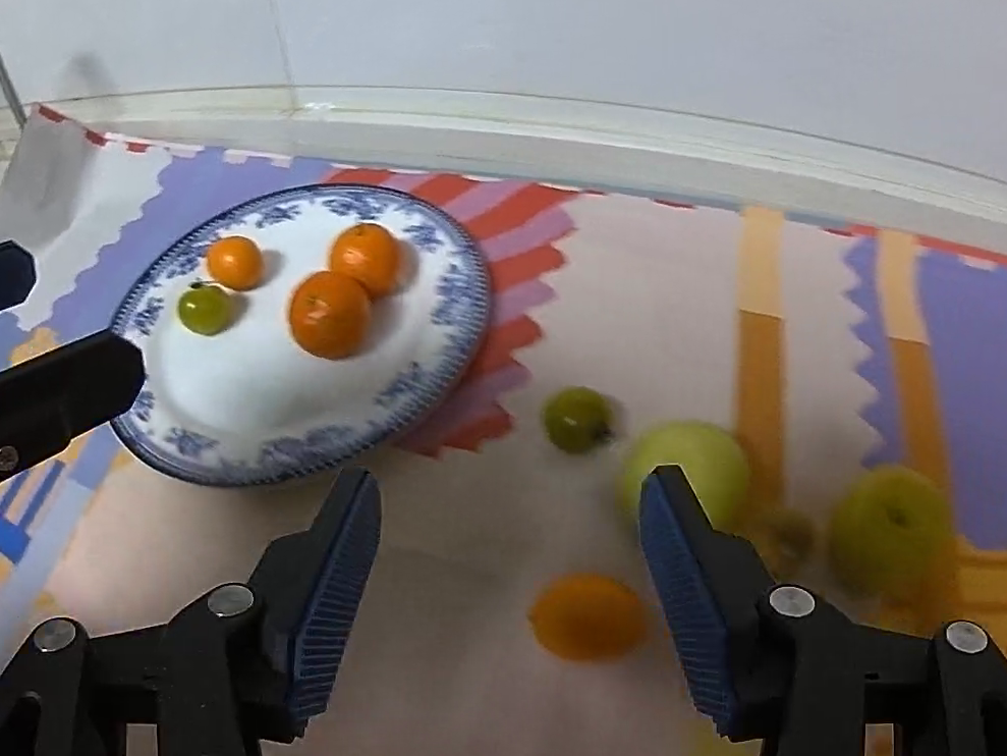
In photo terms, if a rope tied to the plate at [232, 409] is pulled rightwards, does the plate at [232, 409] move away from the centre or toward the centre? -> toward the centre
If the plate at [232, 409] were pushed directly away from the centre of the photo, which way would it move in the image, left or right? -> left
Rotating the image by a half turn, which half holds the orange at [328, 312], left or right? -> right
